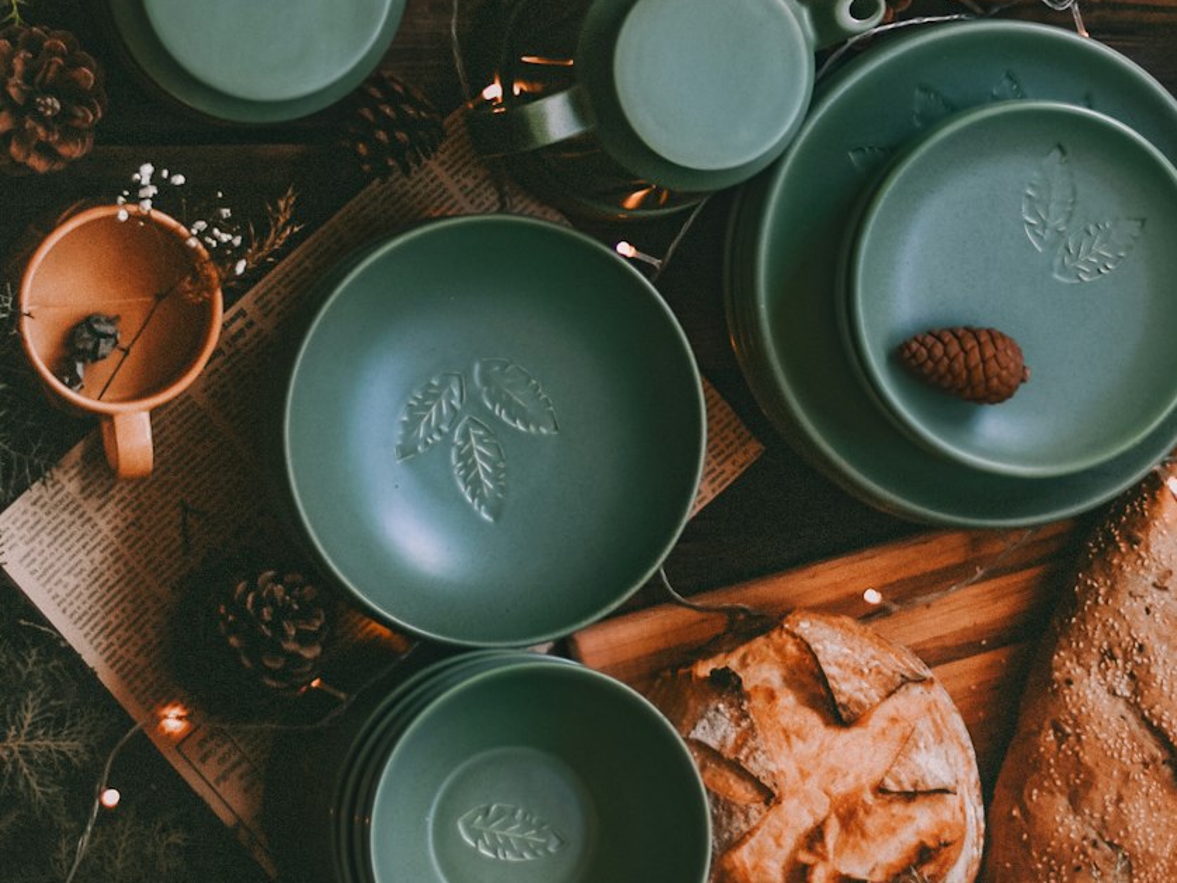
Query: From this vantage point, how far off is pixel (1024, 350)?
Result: ~111.5 centimetres
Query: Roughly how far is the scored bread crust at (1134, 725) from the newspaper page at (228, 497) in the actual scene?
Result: ~50.8 centimetres
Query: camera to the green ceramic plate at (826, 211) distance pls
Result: ~110.6 centimetres
